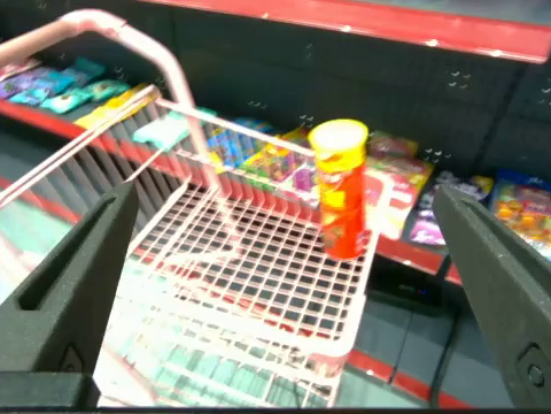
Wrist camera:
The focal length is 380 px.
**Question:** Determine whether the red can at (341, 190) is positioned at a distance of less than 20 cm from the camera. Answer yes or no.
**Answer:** No.

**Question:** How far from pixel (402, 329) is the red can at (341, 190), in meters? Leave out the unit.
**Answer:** 0.715

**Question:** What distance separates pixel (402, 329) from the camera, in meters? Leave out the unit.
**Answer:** 1.062

